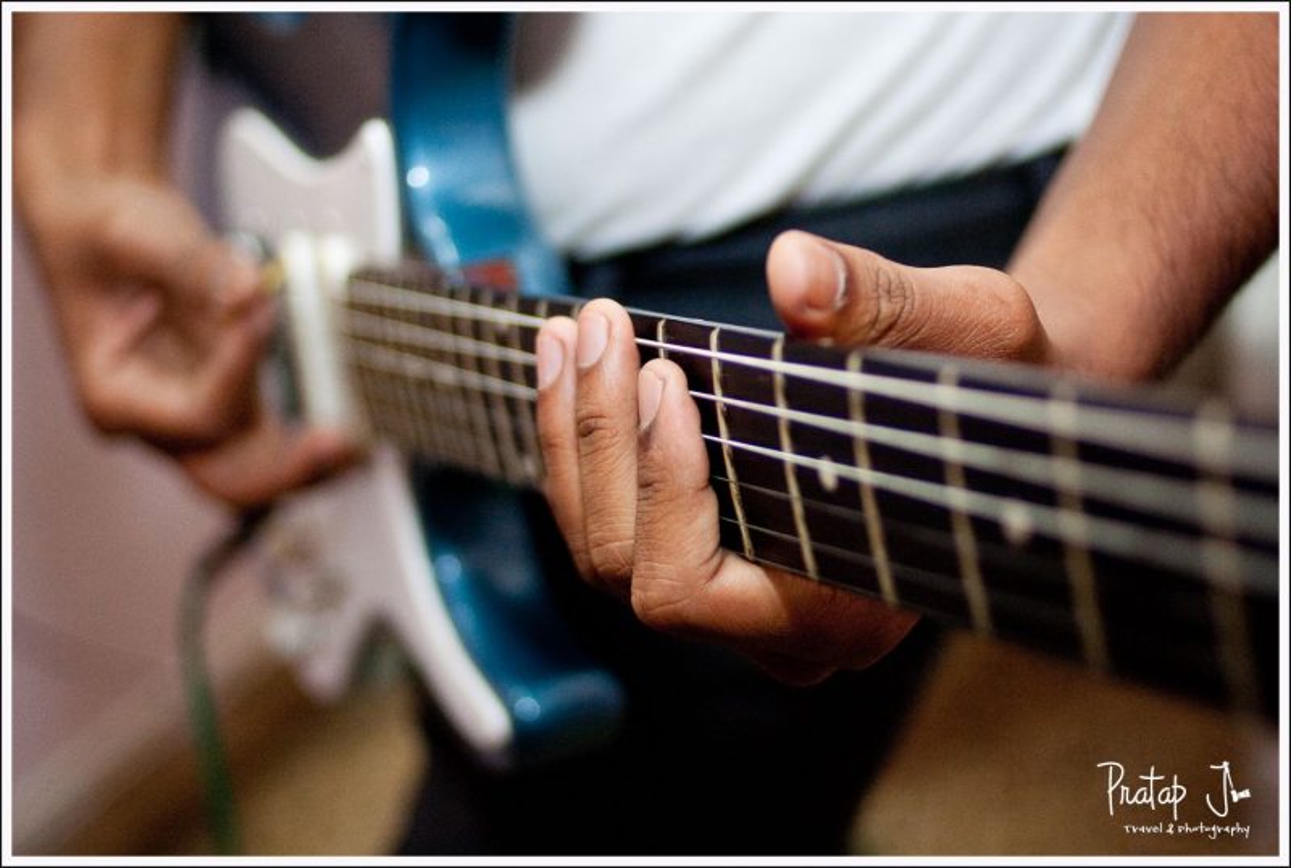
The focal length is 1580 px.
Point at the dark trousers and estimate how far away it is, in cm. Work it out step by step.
Pixel: (696, 692)
Endpoints: (618, 852), (904, 194)
Size in pixels = √((904 − 618)² + (852 − 194)²) = 717 px
Real size ≈ 24.2 cm
Distance = focal length × real size / size in pixels = 1580 × 24.2 / 717 = 53.3 cm
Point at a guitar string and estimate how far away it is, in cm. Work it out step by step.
Pixel: (923, 396)
Endpoints: (355, 286), (1272, 447)
Size in pixels = √((1272 − 355)² + (447 − 286)²) = 931 px
Real size ≈ 17.6 cm
Distance = focal length × real size / size in pixels = 1580 × 17.6 / 931 = 29.9 cm
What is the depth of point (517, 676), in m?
0.524
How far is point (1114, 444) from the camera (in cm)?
29.1
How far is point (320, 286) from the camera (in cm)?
55.1
